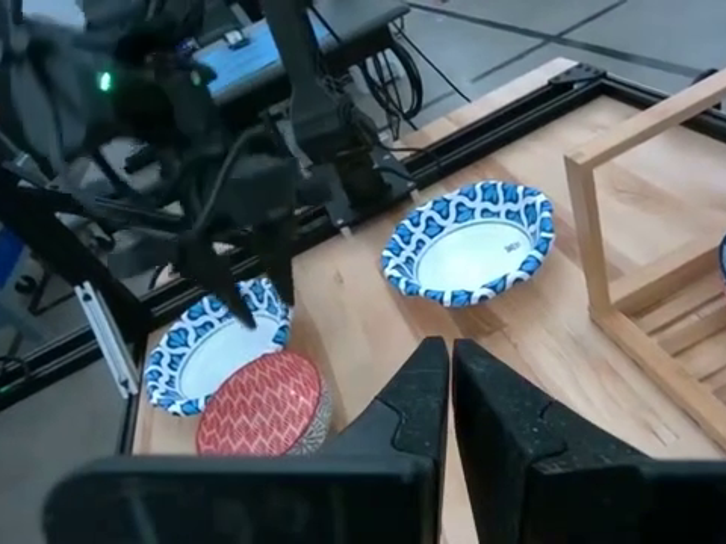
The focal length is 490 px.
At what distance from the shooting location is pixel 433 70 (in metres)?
3.771

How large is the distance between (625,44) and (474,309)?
3.157 meters

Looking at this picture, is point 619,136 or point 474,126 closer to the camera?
point 619,136

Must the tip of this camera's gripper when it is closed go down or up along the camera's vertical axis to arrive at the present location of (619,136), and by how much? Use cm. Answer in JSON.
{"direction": "up", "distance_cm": 11.0}

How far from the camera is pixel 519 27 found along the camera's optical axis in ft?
12.318

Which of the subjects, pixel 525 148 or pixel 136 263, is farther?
pixel 525 148

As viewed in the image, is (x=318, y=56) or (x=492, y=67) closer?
(x=318, y=56)

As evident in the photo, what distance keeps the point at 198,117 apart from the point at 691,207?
466 millimetres

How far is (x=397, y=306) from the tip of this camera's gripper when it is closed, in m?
0.436

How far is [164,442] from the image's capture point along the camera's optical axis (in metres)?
0.534

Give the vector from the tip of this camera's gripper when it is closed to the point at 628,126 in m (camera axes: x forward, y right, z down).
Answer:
(0.209, 0.159, -0.119)

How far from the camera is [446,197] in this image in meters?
0.587

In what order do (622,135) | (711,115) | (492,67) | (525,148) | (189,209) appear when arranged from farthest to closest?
1. (492,67)
2. (525,148)
3. (711,115)
4. (189,209)
5. (622,135)

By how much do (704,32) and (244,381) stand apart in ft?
10.833

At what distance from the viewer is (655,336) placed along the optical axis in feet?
1.244

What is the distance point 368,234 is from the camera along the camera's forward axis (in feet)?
2.214

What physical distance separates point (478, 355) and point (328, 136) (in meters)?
0.560

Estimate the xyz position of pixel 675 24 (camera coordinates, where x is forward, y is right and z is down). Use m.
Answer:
(2.804, 1.898, -1.507)

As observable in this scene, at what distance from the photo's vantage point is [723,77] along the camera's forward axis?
31.3cm

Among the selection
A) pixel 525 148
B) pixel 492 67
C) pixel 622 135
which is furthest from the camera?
pixel 492 67

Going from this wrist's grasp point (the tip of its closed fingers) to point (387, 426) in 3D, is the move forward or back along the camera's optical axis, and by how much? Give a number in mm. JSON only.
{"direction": "back", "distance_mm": 43}

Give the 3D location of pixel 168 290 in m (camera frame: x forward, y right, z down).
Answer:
(0.746, -0.283, 0.028)

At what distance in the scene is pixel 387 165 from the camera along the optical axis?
72.1 cm

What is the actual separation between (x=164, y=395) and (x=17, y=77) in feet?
1.106

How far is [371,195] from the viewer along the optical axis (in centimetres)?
69.0

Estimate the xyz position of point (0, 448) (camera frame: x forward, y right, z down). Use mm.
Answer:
(2321, -1609, 788)

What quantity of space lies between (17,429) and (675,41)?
3.966 metres
